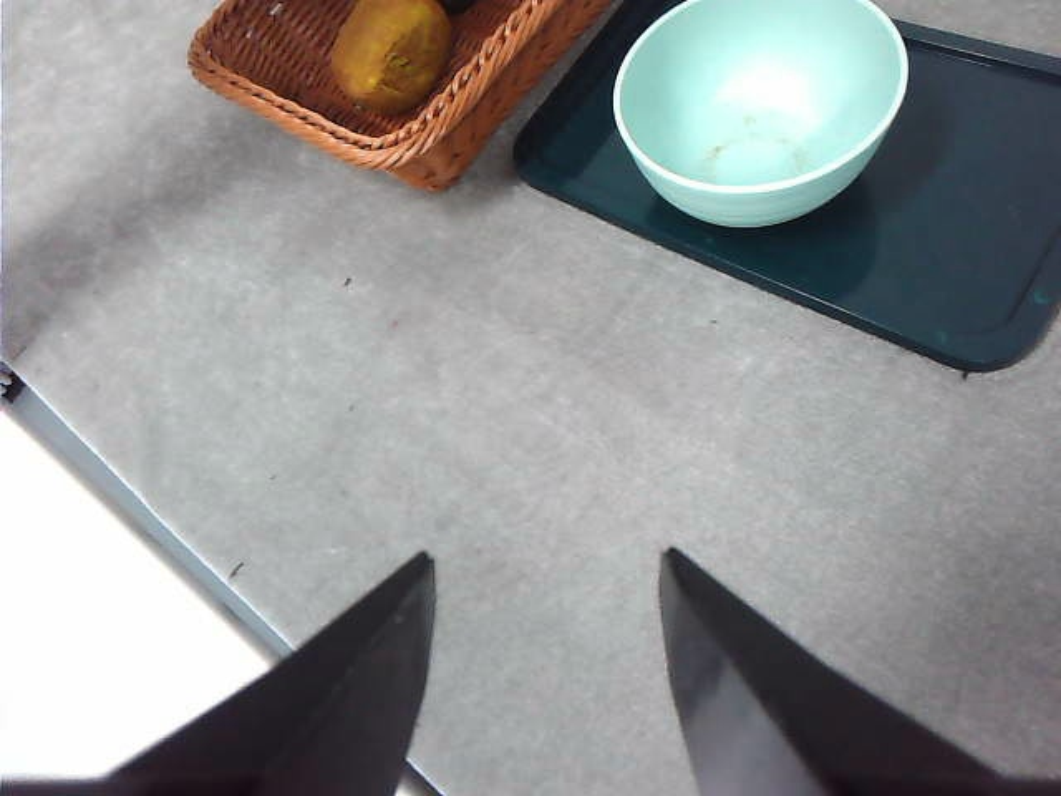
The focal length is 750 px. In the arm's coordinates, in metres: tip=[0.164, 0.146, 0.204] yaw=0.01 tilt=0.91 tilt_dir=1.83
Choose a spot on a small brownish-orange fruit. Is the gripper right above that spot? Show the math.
Small brownish-orange fruit: pixel (393, 47)
Spot straight below the gripper: (688, 704)
Offset right in the picture ~ -0.123 m
Offset up in the picture ~ 0.326 m
Picture right, in the arm's axes = (cos(yaw), sin(yaw)) = (cos(0.01), sin(0.01)) = (1.000, 0.010)
Picture up, in the arm's axes = (-sin(yaw), cos(yaw)) = (-0.010, 1.000)
Move = offset right * picture right + offset up * picture up = -0.123 * (1.000, 0.010) + 0.326 * (-0.010, 1.000) = (-0.126, 0.325) m
New position = tip + move = (0.164, 0.146) + (-0.126, 0.325) = (0.038, 0.471) m
Length of the move = sqrt((-0.126)**2 + 0.325**2) = 0.349 m
Lined up (within 0.02 m)? 0.349 >= 0.02, so no
